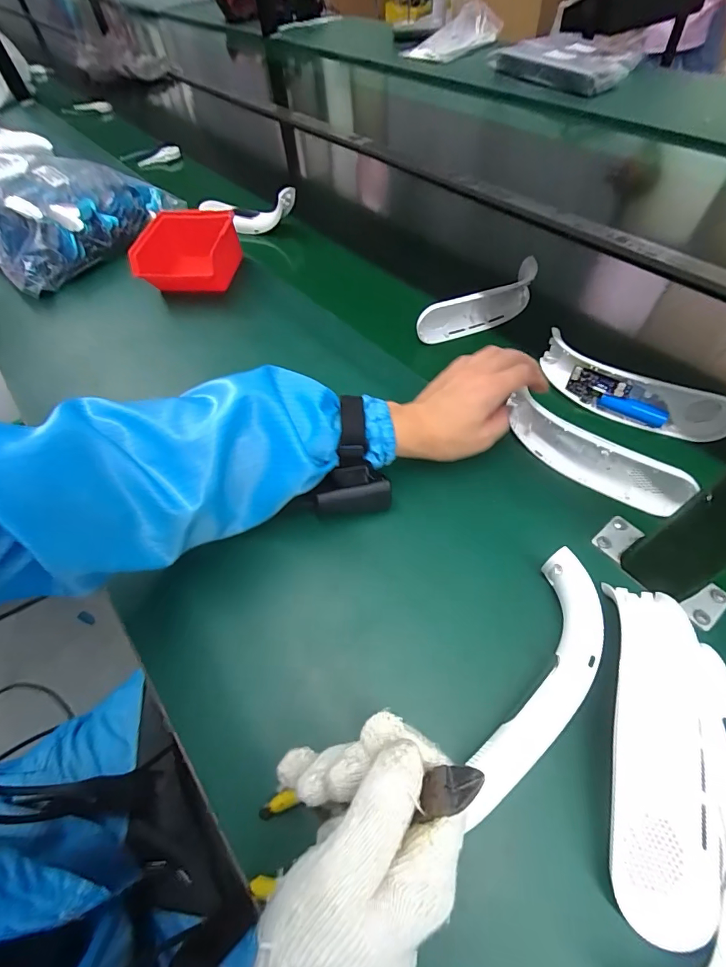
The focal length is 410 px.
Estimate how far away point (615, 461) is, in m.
0.38
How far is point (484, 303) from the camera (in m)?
0.51
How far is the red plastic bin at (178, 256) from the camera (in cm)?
61.1
